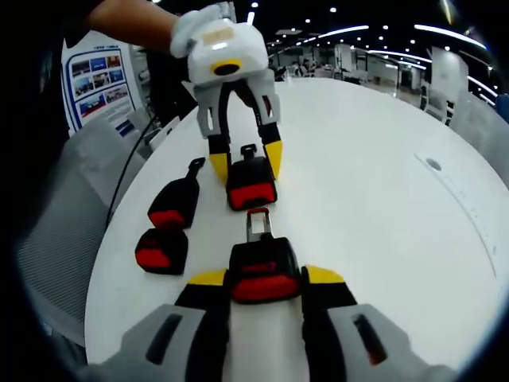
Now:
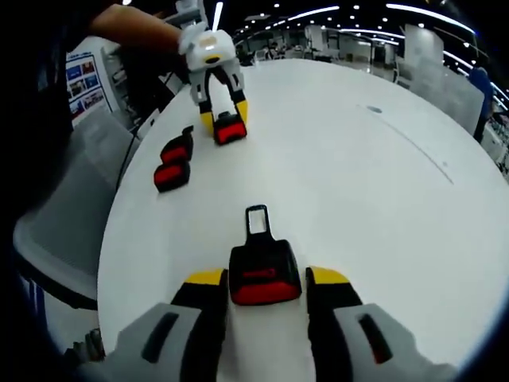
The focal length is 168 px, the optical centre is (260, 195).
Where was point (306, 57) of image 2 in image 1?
[336, 77]
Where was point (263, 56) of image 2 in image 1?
[293, 73]
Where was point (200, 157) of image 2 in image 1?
[205, 224]
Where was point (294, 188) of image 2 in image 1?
hidden
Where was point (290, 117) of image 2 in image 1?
[339, 170]
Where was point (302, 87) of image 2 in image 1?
[345, 118]
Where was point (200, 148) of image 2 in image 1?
[207, 205]
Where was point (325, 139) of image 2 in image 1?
[387, 223]
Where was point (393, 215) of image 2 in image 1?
out of view
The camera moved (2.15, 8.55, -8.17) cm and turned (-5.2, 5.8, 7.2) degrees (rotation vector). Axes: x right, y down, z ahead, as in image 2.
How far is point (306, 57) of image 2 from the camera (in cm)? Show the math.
Same point in image 1: (336, 77)
Lens distortion: too large to triangulate
Estimated depth: about 379.2 cm
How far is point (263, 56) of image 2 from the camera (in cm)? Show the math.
Same point in image 1: (293, 73)
Lens distortion: too large to triangulate
Estimated depth: about 418.6 cm
